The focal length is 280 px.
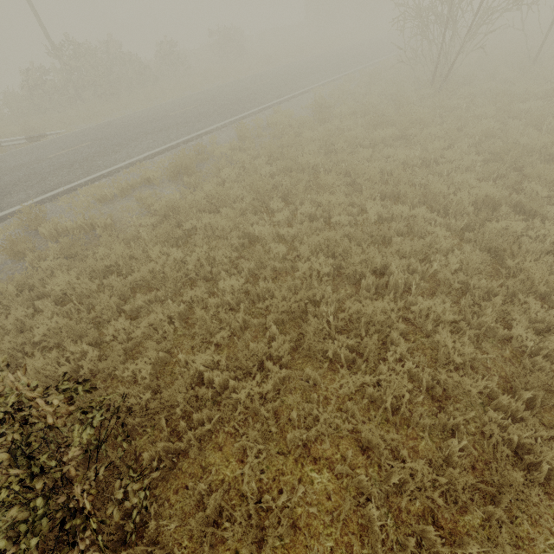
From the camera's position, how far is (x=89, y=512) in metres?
2.07

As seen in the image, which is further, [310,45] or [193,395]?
[310,45]

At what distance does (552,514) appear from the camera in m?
2.76

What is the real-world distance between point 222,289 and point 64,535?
359 cm

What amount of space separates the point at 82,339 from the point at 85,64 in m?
21.8

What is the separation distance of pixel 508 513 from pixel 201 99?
63.1 feet

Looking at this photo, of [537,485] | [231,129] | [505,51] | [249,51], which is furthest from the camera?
[249,51]

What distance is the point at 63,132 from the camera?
14.8 metres

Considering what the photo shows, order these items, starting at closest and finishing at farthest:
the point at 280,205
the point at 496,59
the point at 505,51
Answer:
the point at 280,205 < the point at 496,59 < the point at 505,51

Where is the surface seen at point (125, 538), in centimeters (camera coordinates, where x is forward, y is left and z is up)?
(298, 164, -282)

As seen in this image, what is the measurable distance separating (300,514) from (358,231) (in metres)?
4.84

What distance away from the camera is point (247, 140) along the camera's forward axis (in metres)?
10.3

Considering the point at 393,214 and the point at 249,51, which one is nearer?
the point at 393,214

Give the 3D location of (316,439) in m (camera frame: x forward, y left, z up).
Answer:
(3.47, -0.49, -2.03)

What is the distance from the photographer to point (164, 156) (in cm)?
1069

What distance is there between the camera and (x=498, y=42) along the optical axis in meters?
17.7

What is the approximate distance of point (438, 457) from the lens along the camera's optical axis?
3.20 meters

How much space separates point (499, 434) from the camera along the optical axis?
3041 mm

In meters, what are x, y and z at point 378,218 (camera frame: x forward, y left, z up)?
(6.50, -2.39, 1.37)

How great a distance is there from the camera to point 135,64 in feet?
65.3

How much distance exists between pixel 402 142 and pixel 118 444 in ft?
36.2

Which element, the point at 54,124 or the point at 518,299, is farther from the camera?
the point at 54,124
